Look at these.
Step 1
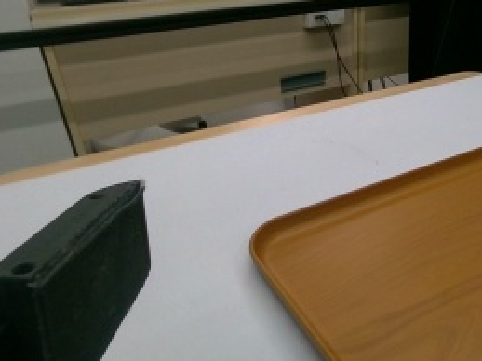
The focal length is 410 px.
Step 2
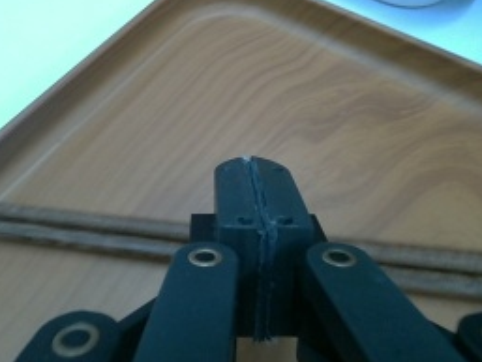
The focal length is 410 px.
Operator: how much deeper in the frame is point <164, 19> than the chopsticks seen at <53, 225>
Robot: Close to 0.039m.
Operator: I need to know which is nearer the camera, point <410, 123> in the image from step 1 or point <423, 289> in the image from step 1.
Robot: Point <423, 289> in the image from step 1, I think.
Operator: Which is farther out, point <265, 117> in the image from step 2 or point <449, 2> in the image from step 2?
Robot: I'd go with point <449, 2> in the image from step 2.
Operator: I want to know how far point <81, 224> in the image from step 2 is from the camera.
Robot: About 0.116m.
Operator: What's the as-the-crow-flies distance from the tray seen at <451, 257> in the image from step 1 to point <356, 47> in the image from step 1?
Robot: About 1.543m apart.
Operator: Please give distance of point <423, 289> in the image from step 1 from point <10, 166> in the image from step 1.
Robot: Estimated: 1.393m.
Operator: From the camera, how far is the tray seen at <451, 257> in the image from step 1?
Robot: 0.241m, roughly.
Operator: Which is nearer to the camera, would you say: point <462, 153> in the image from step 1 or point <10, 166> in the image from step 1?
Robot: Closer: point <462, 153> in the image from step 1
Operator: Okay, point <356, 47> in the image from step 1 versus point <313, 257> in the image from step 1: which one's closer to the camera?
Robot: The nearer one is point <313, 257> in the image from step 1.
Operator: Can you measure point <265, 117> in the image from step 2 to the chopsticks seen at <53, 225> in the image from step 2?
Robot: The distance is about 0.076m.
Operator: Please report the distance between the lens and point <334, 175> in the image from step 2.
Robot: I'd say 0.131m.
